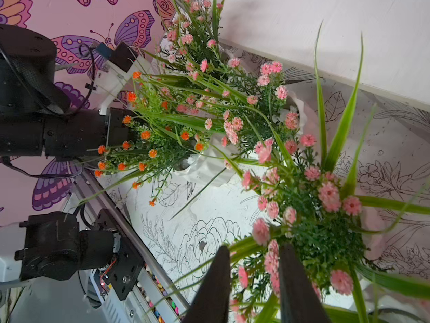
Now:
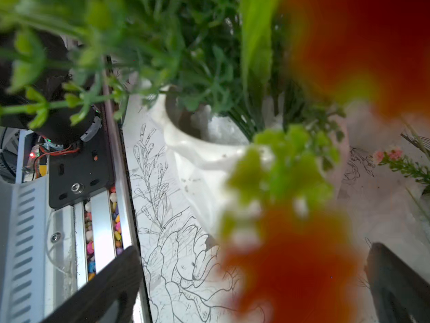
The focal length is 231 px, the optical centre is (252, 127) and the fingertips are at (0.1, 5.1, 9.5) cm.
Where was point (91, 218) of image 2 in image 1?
[143, 289]
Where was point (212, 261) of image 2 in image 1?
[207, 255]
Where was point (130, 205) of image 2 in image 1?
[157, 265]
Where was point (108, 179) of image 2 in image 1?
[139, 261]
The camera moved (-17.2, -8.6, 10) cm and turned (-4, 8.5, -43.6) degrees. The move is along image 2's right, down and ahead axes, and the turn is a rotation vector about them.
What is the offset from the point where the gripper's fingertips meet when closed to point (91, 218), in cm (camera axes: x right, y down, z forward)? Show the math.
In image 1: (143, 289)
Lens distortion: small, but non-square pixels can throw off triangulation
Depth ≈ 27.1 cm
Right of the camera ≈ -19.0 cm
Down from the camera ≈ 10.0 cm
Offset = (right, down, depth) − fingertips = (-19.0, 10.0, 27.1) − (0.1, 5.1, 9.5) = (-19.1, 4.9, 17.6) cm
Between the fingers? no
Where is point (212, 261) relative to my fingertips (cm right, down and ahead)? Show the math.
In image 1: (207, 255)
Lens distortion: small, but non-square pixels can throw off triangulation
Depth ≈ 23.9 cm
Right of the camera ≈ -4.1 cm
Down from the camera ≈ 13.0 cm
Offset = (right, down, depth) − fingertips = (-4.1, 13.0, 23.9) − (0.1, 5.1, 9.5) = (-4.2, 7.9, 14.4) cm
Between the fingers? no
